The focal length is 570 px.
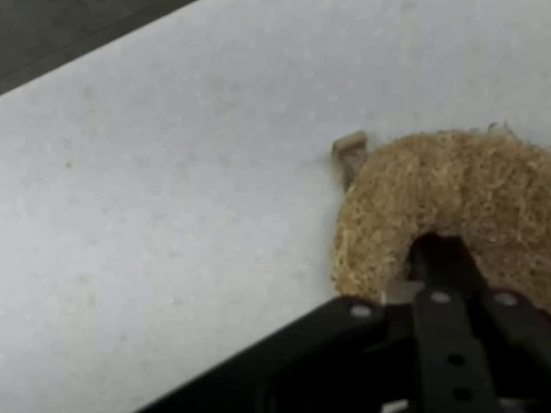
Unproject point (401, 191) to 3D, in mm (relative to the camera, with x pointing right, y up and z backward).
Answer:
(34, 4, -154)

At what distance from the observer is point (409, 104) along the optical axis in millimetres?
161

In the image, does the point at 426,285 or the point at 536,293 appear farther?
the point at 536,293

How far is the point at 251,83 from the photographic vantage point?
0.164 metres

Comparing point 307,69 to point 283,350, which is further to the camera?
point 307,69

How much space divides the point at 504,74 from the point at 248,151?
0.250 ft

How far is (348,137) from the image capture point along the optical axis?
165 millimetres

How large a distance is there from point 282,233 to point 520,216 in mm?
70

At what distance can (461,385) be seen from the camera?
0.089 m

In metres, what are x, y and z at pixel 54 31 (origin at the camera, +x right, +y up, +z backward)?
(-0.385, 0.308, -1.063)

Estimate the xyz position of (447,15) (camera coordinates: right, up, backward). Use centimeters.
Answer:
(4.7, 5.2, -15.2)

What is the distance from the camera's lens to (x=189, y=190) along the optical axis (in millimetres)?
176

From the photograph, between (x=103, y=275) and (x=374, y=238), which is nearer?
(x=374, y=238)

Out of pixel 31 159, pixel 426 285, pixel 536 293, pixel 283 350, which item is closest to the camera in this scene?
pixel 283 350

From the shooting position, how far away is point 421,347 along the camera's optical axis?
0.099 m

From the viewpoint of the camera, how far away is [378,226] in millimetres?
157

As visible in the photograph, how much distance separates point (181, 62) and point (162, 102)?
1.3 cm

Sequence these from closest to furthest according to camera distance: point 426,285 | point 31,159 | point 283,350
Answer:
1. point 283,350
2. point 426,285
3. point 31,159

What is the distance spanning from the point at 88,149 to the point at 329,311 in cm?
9.4

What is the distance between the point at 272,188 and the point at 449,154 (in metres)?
0.053

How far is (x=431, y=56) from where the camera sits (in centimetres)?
15.6

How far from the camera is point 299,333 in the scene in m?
0.112

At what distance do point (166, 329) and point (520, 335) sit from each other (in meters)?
0.121
